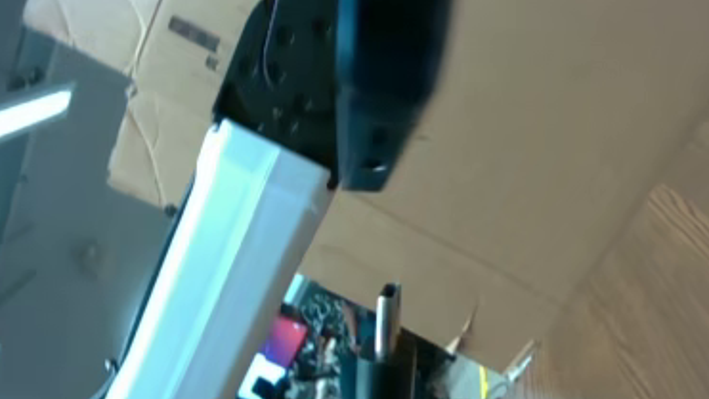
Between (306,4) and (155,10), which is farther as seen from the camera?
(155,10)

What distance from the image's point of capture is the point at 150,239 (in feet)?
13.670

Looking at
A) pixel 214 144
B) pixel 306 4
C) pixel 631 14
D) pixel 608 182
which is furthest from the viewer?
pixel 608 182

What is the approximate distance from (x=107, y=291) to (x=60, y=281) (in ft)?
1.078

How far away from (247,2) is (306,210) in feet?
1.959

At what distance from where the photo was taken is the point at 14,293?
4367 millimetres

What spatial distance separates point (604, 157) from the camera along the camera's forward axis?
828 mm

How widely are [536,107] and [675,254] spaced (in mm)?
263

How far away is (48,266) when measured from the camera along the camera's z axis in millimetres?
4293

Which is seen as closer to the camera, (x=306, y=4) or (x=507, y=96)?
(x=306, y=4)

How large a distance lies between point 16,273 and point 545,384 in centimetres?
434.0

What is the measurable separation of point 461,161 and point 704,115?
32.0 cm

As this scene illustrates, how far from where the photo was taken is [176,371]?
28.3 centimetres

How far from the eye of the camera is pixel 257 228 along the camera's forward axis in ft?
0.849

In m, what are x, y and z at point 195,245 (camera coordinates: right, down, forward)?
(-0.066, 0.020, 0.265)

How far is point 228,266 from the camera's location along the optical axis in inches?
10.45

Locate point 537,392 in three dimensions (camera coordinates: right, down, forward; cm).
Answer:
(25.9, 27.1, 83.7)

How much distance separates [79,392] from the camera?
4.535 m

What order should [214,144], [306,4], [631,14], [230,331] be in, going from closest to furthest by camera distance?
1. [306,4]
2. [214,144]
3. [230,331]
4. [631,14]

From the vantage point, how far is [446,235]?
0.891 metres

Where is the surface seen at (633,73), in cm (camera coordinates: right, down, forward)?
(36.3, -16.3, 79.4)

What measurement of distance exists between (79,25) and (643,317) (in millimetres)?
776

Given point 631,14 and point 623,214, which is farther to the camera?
point 623,214
